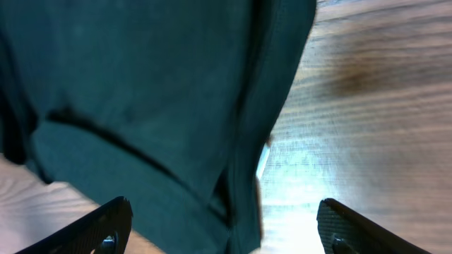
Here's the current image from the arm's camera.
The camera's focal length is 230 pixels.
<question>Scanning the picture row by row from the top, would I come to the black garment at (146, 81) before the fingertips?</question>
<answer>yes</answer>
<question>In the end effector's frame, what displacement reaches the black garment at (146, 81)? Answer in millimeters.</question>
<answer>56 left; 32 up; 90 forward</answer>
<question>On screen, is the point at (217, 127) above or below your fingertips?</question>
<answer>above</answer>
